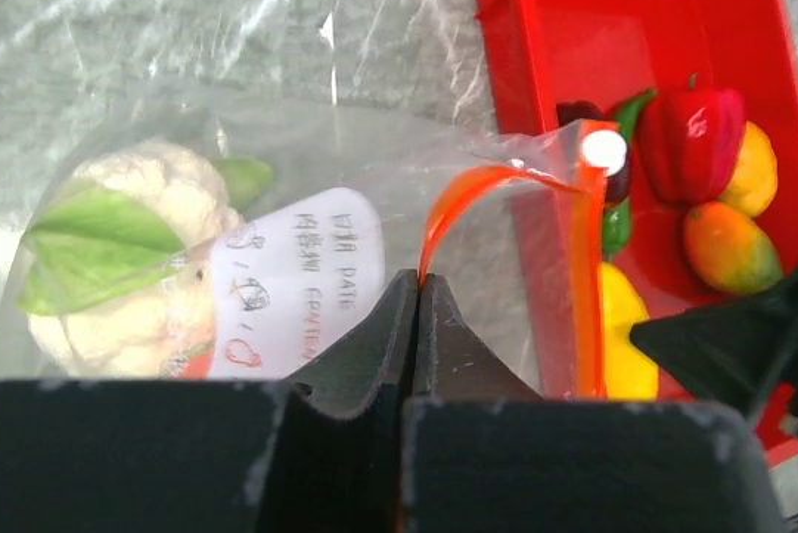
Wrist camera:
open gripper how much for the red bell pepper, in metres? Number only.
0.080
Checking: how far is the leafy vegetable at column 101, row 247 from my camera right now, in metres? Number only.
0.252
